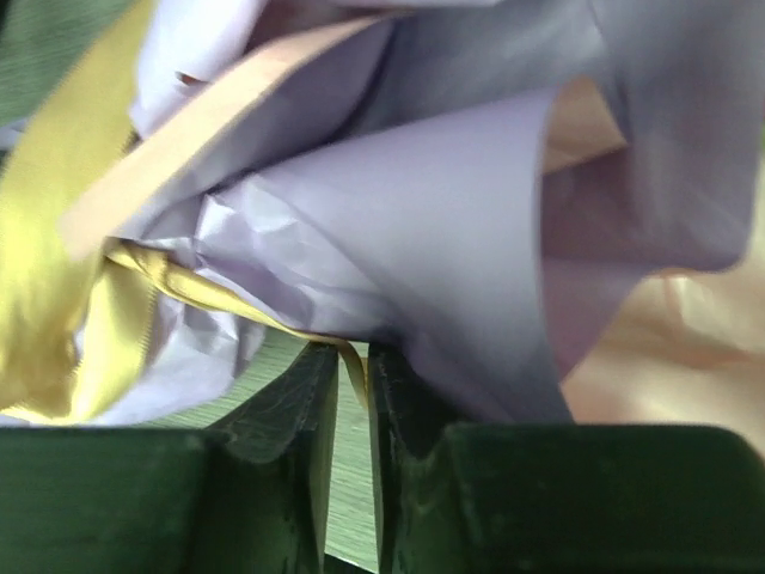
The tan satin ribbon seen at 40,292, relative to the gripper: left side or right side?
Left

